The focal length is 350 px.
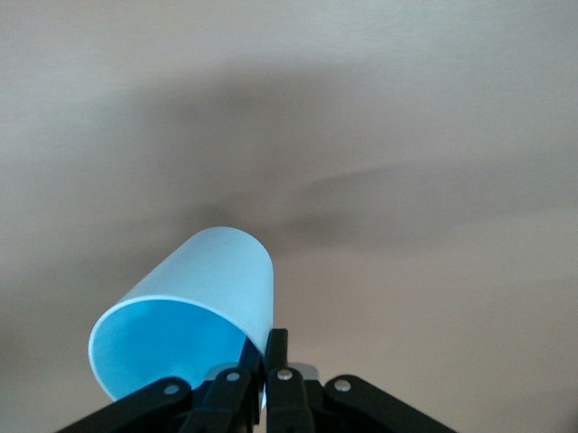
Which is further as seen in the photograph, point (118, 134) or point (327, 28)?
point (118, 134)

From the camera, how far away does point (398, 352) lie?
1.081 ft

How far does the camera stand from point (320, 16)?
0.22 meters

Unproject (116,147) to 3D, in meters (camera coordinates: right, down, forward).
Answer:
(-0.132, -0.054, 0.264)

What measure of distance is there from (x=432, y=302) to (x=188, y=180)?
230 millimetres

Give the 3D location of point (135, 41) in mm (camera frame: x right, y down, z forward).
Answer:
(-105, -118, 232)

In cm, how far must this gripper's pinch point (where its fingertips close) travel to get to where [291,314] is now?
15.8

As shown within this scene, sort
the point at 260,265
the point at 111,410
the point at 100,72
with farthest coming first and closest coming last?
the point at 100,72 → the point at 260,265 → the point at 111,410

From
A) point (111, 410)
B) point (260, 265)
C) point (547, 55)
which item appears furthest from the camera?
point (547, 55)

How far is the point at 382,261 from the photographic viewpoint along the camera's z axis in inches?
11.38

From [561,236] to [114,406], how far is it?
31.4 cm

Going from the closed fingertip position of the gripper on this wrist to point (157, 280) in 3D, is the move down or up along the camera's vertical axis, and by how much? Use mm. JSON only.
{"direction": "up", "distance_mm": 33}

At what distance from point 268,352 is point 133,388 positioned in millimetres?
78

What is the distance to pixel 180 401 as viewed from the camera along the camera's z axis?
0.10 metres

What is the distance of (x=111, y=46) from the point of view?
23.4 centimetres

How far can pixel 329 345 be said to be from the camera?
0.33m

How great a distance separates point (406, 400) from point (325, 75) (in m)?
0.32

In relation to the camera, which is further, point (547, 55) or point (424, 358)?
point (424, 358)

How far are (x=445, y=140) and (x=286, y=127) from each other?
11.3 cm

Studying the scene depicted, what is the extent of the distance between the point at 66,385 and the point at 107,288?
0.512 ft

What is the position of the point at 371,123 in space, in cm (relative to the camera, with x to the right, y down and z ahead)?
(5.6, -6.6, 24.4)

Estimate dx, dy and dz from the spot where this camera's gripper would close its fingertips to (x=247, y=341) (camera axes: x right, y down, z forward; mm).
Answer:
(-7, -9, -20)

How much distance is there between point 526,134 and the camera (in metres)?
0.24

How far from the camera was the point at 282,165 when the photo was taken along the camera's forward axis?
261 mm

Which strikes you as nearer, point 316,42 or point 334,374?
point 316,42

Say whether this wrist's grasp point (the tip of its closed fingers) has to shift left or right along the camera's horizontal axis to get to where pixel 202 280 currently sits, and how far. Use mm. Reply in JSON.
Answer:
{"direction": "left", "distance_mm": 27}

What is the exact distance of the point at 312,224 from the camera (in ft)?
0.91
